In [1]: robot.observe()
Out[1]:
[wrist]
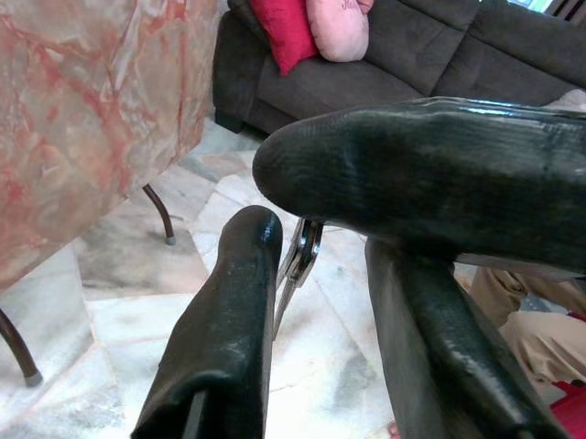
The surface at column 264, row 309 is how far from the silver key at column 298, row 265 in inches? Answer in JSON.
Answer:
{"answer_in": 1.7}
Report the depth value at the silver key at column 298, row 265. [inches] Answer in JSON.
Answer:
{"answer_in": 4.1}
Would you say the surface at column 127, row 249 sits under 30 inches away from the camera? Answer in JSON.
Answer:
{"answer": false}
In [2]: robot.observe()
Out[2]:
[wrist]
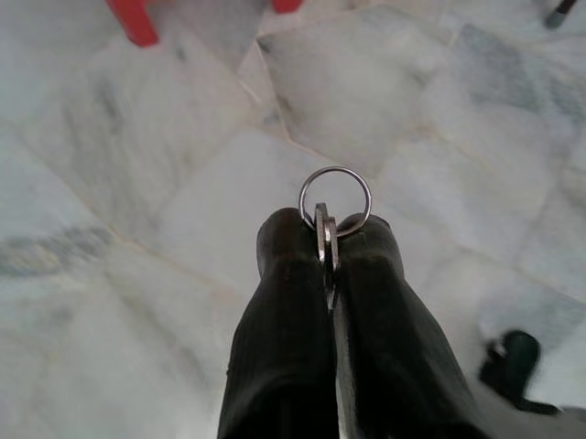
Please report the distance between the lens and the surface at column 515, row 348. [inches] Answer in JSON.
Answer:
{"answer_in": 23.4}
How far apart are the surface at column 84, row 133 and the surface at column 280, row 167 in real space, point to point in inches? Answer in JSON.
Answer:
{"answer_in": 15.8}
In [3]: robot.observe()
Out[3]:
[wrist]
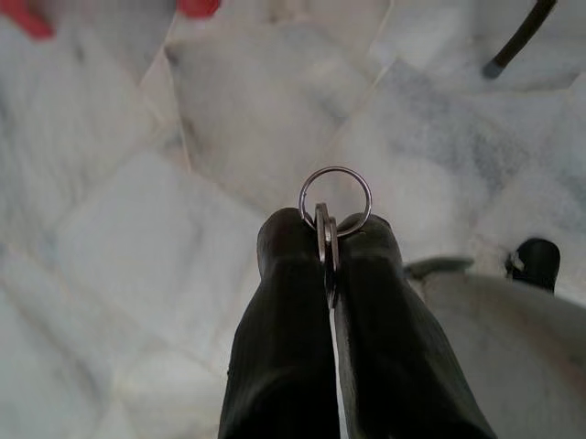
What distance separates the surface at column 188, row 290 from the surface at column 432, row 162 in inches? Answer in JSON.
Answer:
{"answer_in": 18.7}
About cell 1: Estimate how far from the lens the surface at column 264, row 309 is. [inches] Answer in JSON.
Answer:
{"answer_in": 2.5}
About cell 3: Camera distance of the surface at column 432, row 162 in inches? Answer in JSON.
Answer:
{"answer_in": 23.5}
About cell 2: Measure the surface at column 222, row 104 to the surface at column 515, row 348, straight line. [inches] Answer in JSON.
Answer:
{"answer_in": 25.8}
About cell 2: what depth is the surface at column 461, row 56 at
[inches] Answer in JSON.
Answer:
{"answer_in": 26.4}
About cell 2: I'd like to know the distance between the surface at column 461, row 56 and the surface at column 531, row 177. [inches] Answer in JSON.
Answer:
{"answer_in": 9.8}
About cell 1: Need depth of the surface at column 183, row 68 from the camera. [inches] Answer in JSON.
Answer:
{"answer_in": 32.3}
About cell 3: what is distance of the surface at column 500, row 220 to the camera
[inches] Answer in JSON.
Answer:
{"answer_in": 23.3}
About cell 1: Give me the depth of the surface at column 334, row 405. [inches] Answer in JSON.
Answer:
{"answer_in": 34.8}
